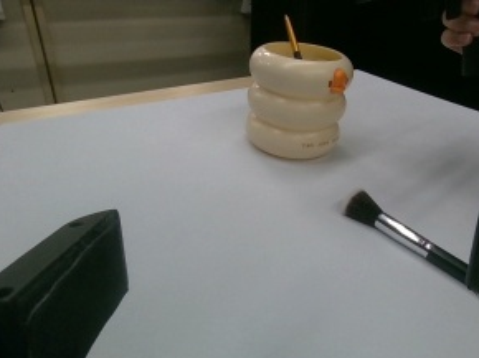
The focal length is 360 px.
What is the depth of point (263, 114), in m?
0.348
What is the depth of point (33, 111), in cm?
45.9
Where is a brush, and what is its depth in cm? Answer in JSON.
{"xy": [364, 210], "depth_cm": 28.5}
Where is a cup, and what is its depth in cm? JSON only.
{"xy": [296, 96], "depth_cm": 32.6}
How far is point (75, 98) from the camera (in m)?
1.453
